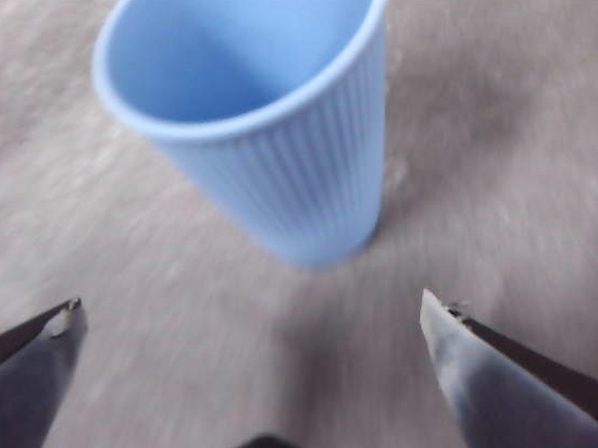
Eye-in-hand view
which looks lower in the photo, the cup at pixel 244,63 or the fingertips the fingertips
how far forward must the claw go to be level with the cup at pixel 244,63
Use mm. 76 mm
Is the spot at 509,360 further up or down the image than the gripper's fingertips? down
